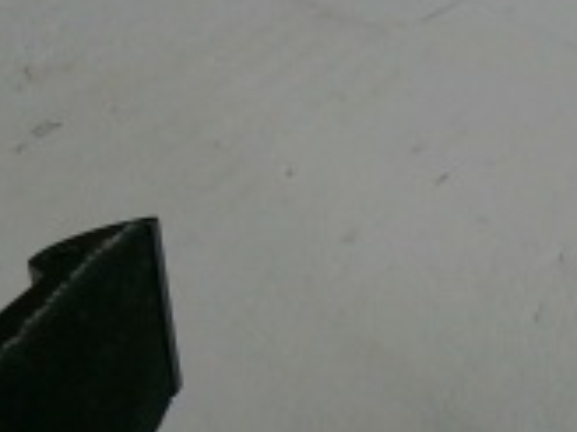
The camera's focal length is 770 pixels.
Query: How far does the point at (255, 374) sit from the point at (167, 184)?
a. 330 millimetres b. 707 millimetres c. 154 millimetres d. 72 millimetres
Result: d
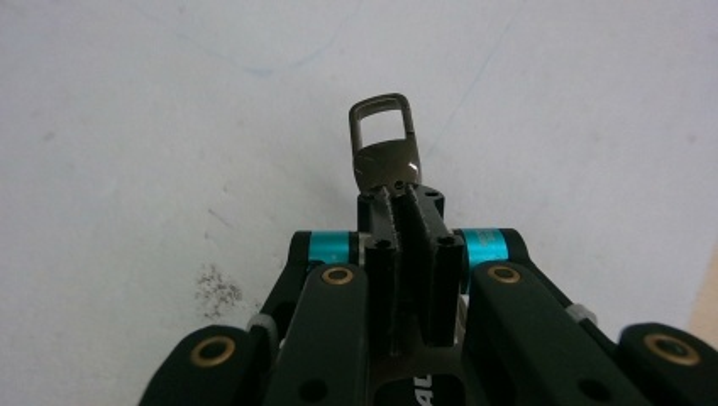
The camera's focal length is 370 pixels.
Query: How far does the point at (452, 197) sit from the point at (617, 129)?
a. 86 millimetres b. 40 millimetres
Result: a
